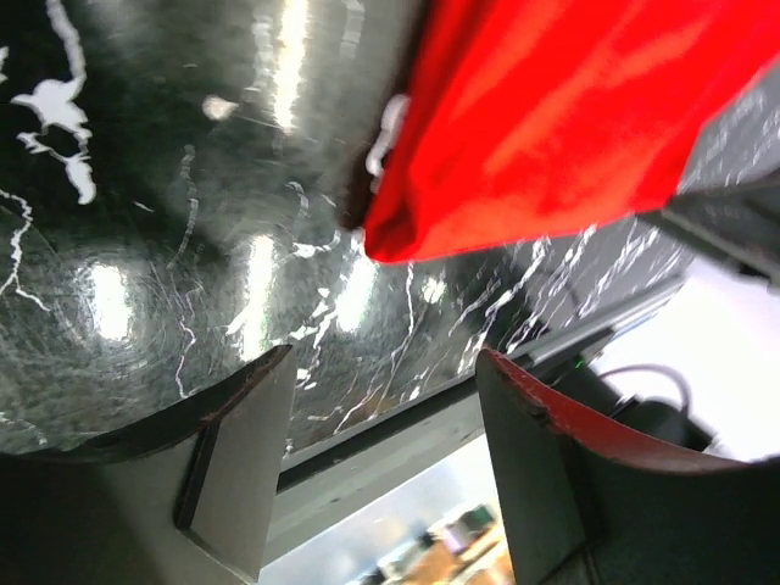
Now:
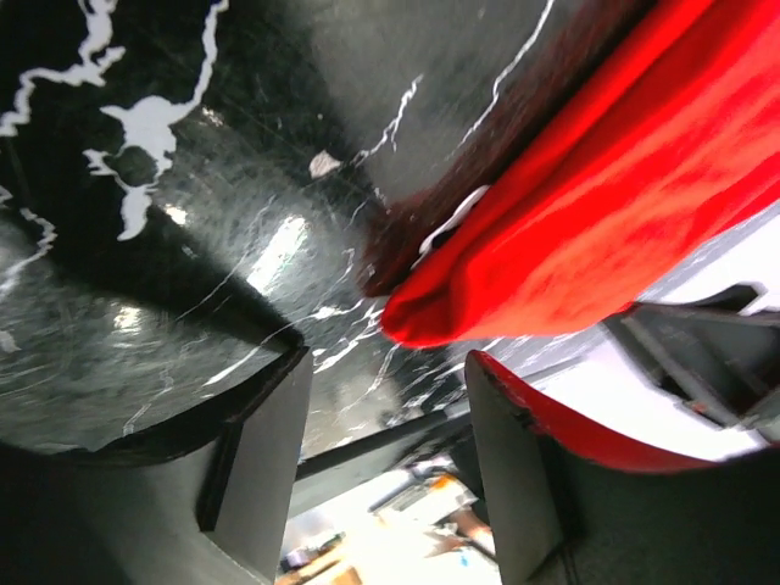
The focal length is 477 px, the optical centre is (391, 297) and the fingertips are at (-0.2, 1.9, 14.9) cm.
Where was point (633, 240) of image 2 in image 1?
[608, 113]
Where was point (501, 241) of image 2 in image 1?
[428, 140]
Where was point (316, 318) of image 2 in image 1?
[301, 257]
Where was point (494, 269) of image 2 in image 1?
[439, 170]
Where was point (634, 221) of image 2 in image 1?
[595, 91]
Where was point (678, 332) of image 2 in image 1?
[726, 208]
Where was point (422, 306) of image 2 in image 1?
[393, 225]
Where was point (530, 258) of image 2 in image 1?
[472, 150]
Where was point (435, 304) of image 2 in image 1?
[401, 218]
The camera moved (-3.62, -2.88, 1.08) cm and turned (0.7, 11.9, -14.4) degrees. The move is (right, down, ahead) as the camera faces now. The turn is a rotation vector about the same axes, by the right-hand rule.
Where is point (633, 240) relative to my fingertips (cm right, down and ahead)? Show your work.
Same point in image 1: (608, 113)
Lens distortion: small
With the camera's turn undone = (608, 113) rotated by (-0.7, -11.9, 14.4) degrees = (532, 176)
Parallax in x = 532 - 633 = -101 px
Pixels from centre = 532 - 391 = 141 px
Depth = (focal length · move right - pixels from centre · move ahead) / parallax = (477 · (-3.62) - 141 · 1.08) / (-101) = (-1726.74 - 152.28) / (-101) = -1879.02 / (-101) = 18.6 cm
Right of the camera = (x - centre x) · depth / focal length = (633 - 391) · 18.6 / 477 = 9.4 cm
Down from the camera = (y - centre y) · depth / focal length = (240 - 297) · 18.6 / 477 = -2.2 cm
From the fingertips = (right, down, depth) - fingertips = (9.4, -2.2, 18.6) - (-0.2, 1.9, 14.9) = (9.6, -4.1, 3.7) cm
Between the fingers? no
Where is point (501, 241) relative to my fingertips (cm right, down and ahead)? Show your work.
Same point in image 1: (428, 140)
Lens distortion: small
With the camera's turn undone = (428, 140) rotated by (-0.7, -11.9, 14.4) degrees = (367, 148)
Parallax in x = 367 - 501 = -134 px
Pixels from centre = 367 - 391 = -24 px
Depth = (focal length · move right - pixels from centre · move ahead) / parallax = (477 · (-3.62) - (-24) · 1.08) / (-134) = (-1726.74 - (-25.92)) / (-134) = -1700.82 / (-134) = 12.7 cm
Right of the camera = (x - centre x) · depth / focal length = (501 - 391) · 12.7 / 477 = 2.9 cm
Down from the camera = (y - centre y) · depth / focal length = (241 - 297) · 12.7 / 477 = -1.5 cm
From the fingertips = (right, down, depth) - fingertips = (2.9, -1.5, 12.7) - (-0.2, 1.9, 14.9) = (3.1, -3.4, -2.2) cm
Between the fingers? no
